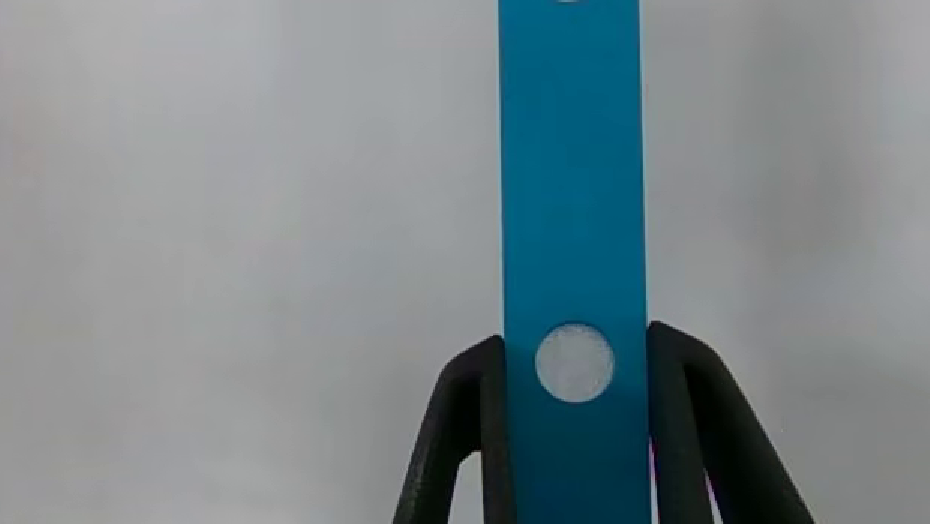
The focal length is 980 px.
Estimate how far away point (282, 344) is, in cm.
18.2
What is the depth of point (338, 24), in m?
0.185
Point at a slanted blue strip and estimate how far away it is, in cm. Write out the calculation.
Position in the image: (570, 41)
Opposite edges: (507, 370), (645, 366)
Size in pixels = √((645 − 507)² + (370 − 366)²) = 138 px
Physical size ≈ 1.8 cm
Distance from the camera = focal length × physical size / size in pixels = 980 × 1.8 / 138 = 12.8 cm
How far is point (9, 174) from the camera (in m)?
0.187
